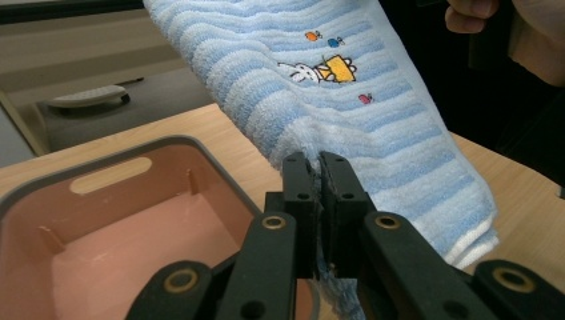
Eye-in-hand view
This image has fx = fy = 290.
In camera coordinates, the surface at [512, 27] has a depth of 22 cm.
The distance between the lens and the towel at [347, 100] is 18 cm.
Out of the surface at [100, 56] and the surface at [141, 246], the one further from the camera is the surface at [100, 56].
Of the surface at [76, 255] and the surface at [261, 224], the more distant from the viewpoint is the surface at [76, 255].
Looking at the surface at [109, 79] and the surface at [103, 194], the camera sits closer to the surface at [103, 194].
